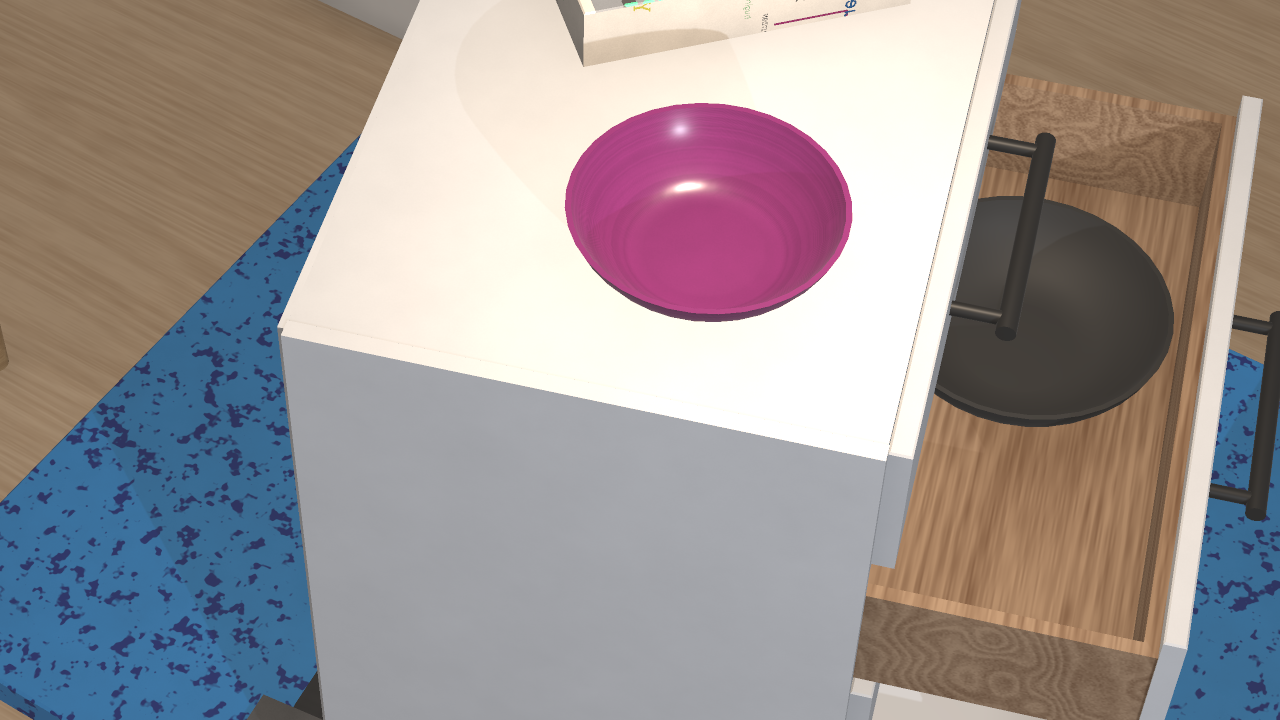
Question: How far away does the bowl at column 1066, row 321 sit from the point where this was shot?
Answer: roughly 1.57 metres

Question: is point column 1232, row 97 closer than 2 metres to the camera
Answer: nope

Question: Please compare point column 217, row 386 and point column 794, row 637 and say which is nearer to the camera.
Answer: point column 794, row 637

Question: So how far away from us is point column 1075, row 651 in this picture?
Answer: roughly 1.36 metres

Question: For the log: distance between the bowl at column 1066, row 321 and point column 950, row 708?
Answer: roughly 0.25 metres

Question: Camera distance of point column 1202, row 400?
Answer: roughly 1.43 metres

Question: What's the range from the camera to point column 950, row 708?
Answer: roughly 1.65 metres

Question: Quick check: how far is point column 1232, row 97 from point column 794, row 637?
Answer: roughly 2.06 metres

